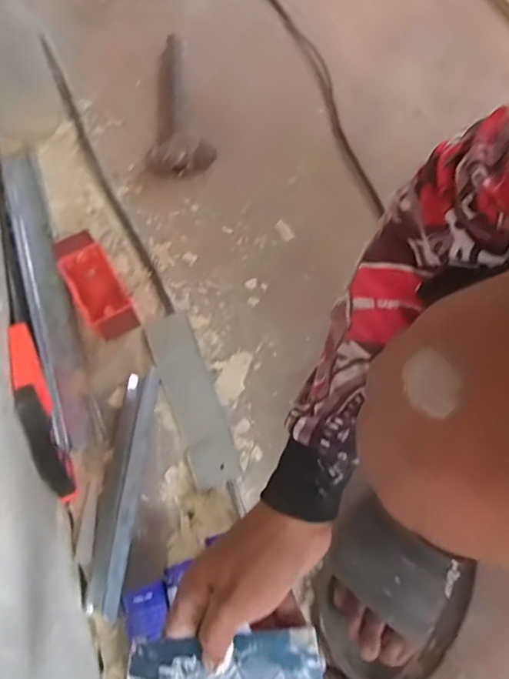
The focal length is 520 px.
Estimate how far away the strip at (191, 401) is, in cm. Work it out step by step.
Edge pixels: (164, 316), (223, 485)
Actual span ≈ 21.2 cm
Apparent span = √((223 − 164)² + (485 − 316)²) = 179 px
Depth = focal length × actual span ÷ apparent span = 520 × 21.2 ÷ 179 = 61.6 cm
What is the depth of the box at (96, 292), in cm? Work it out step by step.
Edge pixels: (67, 236), (121, 336)
Actual span ≈ 14.1 cm
Apparent span = √((121 − 67)² + (336 − 236)²) = 114 px
Depth = focal length × actual span ÷ apparent span = 520 × 14.1 ÷ 114 = 64.3 cm
